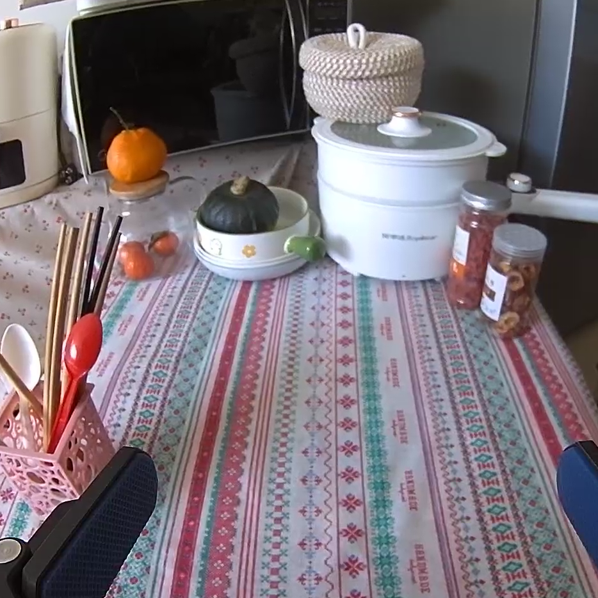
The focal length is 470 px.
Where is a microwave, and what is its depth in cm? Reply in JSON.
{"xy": [200, 67], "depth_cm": 63.5}
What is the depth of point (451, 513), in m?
0.34
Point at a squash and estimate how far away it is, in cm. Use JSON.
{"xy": [239, 206], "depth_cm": 57.6}
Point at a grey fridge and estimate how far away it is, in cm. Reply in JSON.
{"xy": [559, 0], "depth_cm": 55.5}
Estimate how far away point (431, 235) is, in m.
0.57
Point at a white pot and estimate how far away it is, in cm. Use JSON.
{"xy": [392, 180], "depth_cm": 52.2}
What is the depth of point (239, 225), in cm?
57.3
